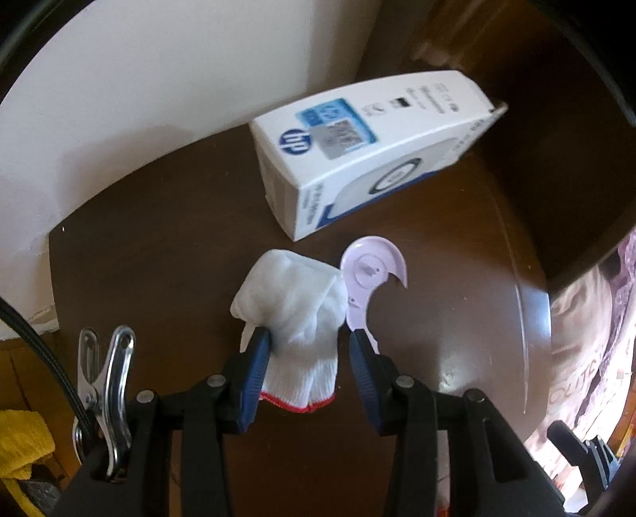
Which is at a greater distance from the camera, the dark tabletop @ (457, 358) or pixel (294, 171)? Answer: The dark tabletop @ (457, 358).
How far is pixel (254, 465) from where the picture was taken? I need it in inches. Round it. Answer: 5 inches.
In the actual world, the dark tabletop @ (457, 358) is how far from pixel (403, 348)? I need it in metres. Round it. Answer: 0.05 metres.
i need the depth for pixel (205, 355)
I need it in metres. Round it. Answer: 0.14 metres.
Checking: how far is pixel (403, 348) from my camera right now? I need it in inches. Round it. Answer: 6 inches.
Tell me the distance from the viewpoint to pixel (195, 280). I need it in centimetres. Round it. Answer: 14 centimetres.
